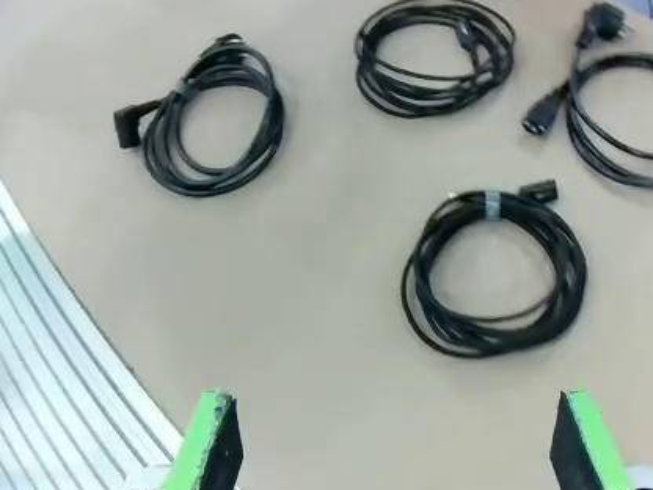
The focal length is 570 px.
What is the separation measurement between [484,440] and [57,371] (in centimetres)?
54.1

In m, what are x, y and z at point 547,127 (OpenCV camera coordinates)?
(0.190, -0.103, 0.460)

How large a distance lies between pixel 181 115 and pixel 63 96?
20.1cm

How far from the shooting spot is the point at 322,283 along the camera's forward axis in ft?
1.516

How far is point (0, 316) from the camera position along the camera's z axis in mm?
725

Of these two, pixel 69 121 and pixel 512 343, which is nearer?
pixel 512 343

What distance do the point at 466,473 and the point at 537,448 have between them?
0.178 ft

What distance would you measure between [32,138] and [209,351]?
0.389 meters

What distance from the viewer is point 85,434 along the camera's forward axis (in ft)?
2.031

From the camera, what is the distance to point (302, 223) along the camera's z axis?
490 mm

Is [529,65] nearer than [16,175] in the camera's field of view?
Yes

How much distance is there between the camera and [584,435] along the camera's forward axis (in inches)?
4.20

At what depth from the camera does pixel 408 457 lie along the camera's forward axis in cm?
38.9

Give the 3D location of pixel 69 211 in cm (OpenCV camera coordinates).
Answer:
(-27.6, -3.7, 56.8)

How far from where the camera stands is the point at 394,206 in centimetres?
47.5

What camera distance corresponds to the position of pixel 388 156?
49.8cm

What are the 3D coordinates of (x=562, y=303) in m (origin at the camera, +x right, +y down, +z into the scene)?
(0.175, 0.043, 0.394)

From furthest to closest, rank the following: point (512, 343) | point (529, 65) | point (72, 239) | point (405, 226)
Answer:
point (72, 239), point (529, 65), point (405, 226), point (512, 343)

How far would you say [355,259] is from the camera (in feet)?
1.523

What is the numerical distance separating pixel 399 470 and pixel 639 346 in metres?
0.204

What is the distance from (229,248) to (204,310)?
0.059 m

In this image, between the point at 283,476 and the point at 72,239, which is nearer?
the point at 283,476

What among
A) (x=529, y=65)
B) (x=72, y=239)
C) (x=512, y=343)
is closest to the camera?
(x=512, y=343)
